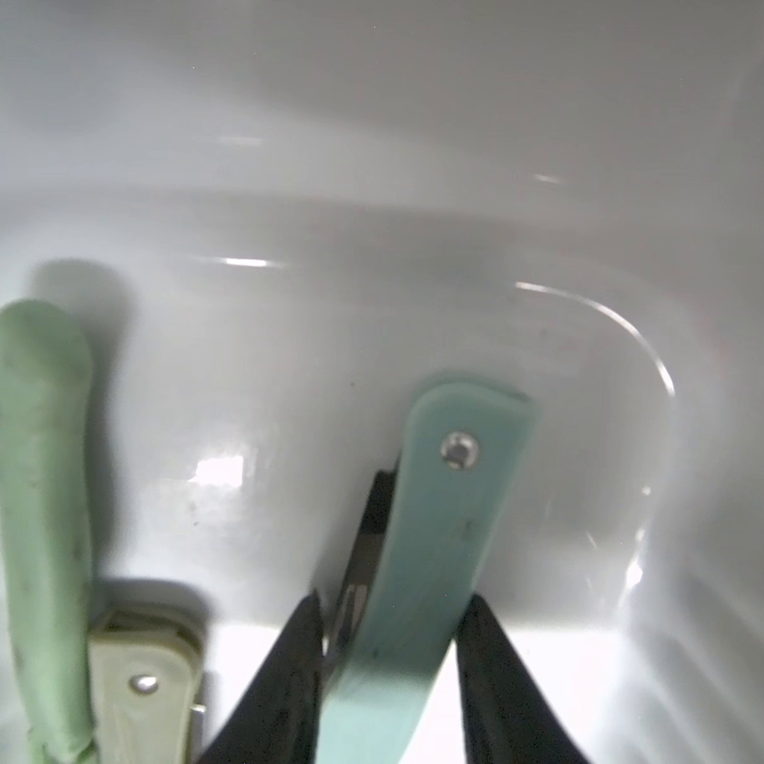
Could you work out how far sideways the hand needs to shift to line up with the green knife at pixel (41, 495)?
5.9 cm left
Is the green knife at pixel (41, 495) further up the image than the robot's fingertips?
Yes
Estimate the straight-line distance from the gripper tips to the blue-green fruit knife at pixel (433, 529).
Roughly 3.1 cm
